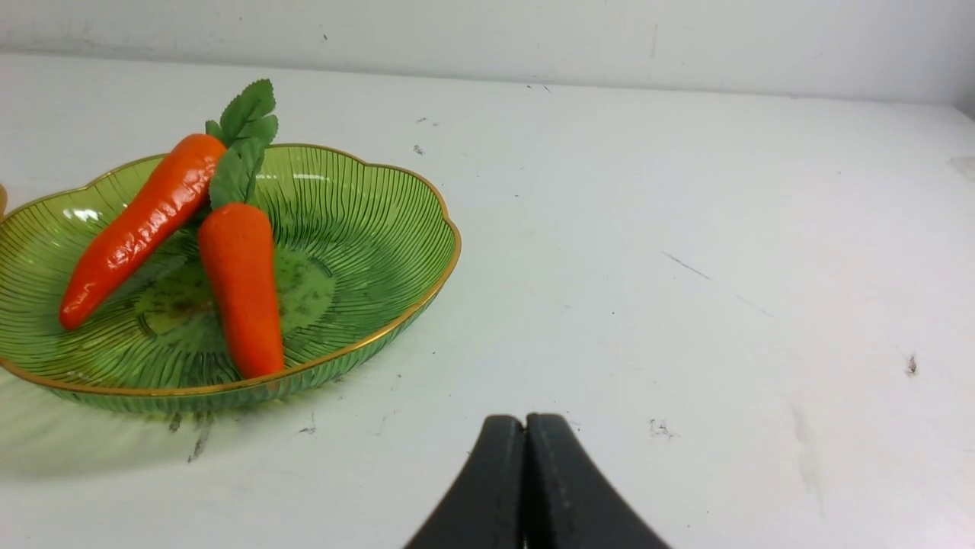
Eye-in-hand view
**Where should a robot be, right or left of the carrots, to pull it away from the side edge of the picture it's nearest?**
right

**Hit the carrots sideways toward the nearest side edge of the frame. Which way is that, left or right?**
left

